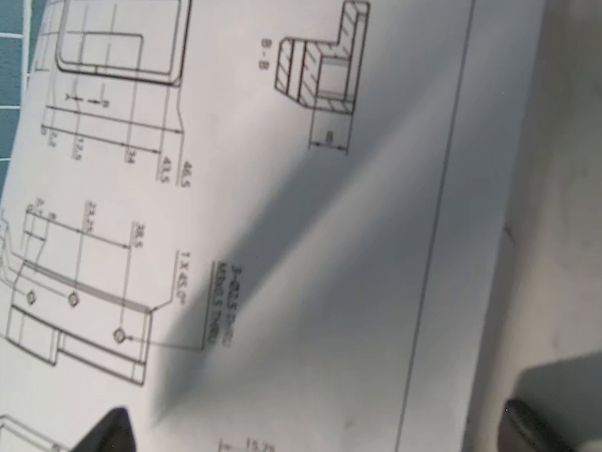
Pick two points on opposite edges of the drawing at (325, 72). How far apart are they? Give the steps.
Actual size ≈ 2.0 cm
Edge pixels: (276, 65), (360, 77)
Size in the image = √((360 − 276)² + (77 − 65)²) = 85 px
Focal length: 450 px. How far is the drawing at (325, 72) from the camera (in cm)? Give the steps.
Distance = focal length × actual size / size in the image = 450 × 2.0 / 85 = 10.6 cm
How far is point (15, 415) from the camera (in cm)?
12.6
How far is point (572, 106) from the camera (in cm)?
8.3
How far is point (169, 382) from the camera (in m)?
0.112
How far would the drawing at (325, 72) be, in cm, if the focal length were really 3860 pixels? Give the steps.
Distance = focal length × actual size / size in the image = 3860 × 2.0 / 85 = 90.8 cm
